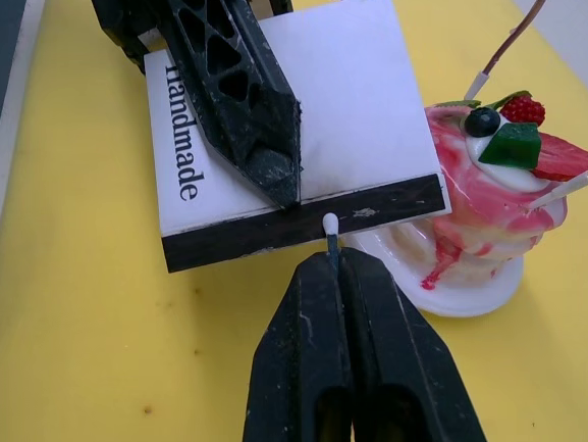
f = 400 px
Camera-to-match at <331, 238> range? Give it in inches.
Answer:
4.1 inches
Camera-to-pixel <87, 330> range? Give it in inches.
Answer:
6.5 inches
Camera-to-pixel <362, 116> range? Give it in inches.
Answer:
4.6 inches
Camera-to-pixel <69, 291> range? Give it in inches.
Answer:
6.8 inches
Camera-to-pixel <368, 245> range? Give it in inches.
Answer:
8.2 inches
Camera-to-pixel <102, 165> range? Give it in inches.
Answer:
8.3 inches
Is pixel <299, 241> nearer the camera than pixel <548, 226> is? (yes/no)
Answer:
Yes
